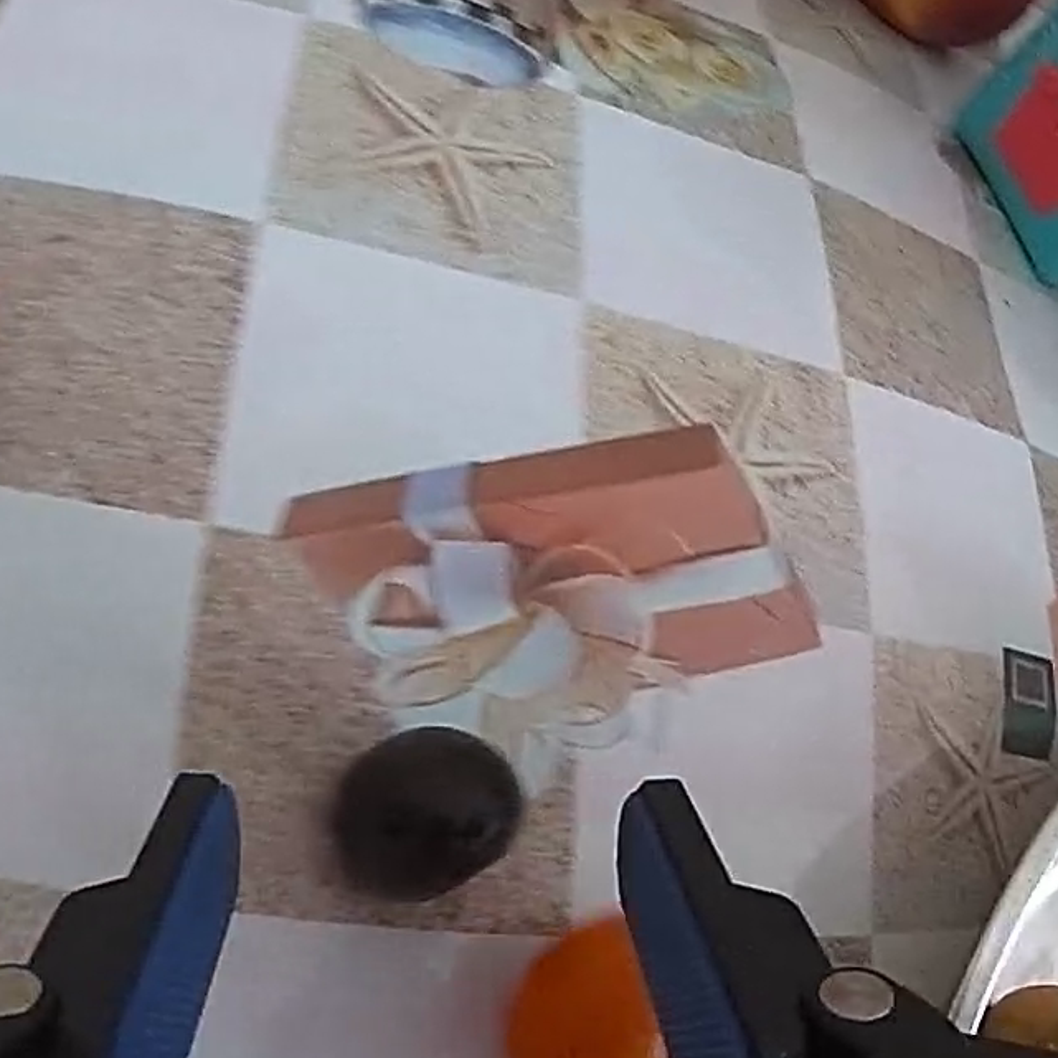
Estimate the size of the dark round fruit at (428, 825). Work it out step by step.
Actual size ≈ 2.4 cm
Opposite edges: (390, 737), (456, 890)
Apparent size = sqrt((456 - 390)^2 + (890 - 737)^2) = 167 px
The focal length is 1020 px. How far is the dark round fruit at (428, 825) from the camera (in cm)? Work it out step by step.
Distance from the camera = focal length * actual size / apparent size = 1020 * 2.4 / 167 = 14.7 cm
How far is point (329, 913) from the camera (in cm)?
14.8
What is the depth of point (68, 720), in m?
0.15
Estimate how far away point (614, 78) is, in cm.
23.1
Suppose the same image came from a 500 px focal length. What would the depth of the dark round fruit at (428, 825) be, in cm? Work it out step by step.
Distance from the camera = focal length * actual size / apparent size = 500 * 2.4 / 167 = 7.2 cm
